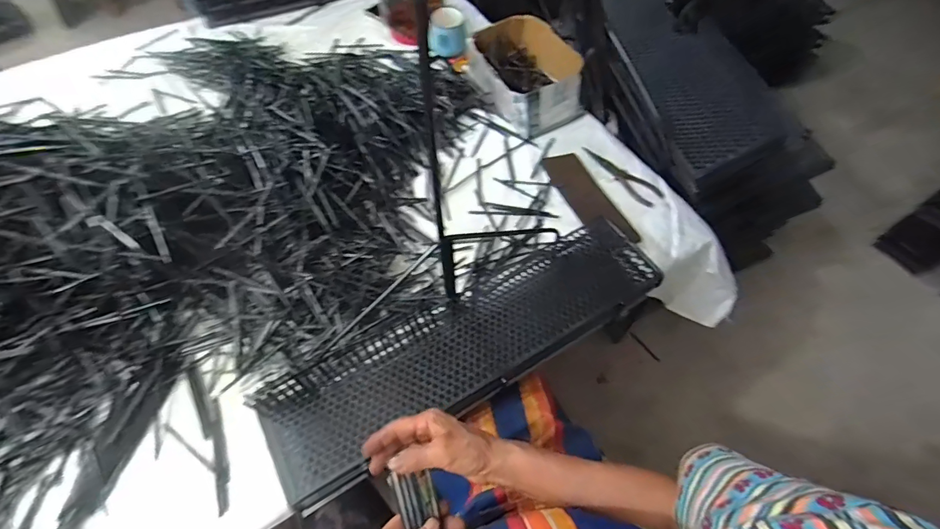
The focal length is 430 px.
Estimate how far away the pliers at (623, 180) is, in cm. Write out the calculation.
Edges: (581, 147), (664, 197)
Actual size across the line of sight ≈ 20.2 cm
Apparent size = √((664 − 581)² + (197 − 147)²) = 97 px
Distance = focal length × actual size / apparent size = 430 × 20.2 / 97 = 89.5 cm
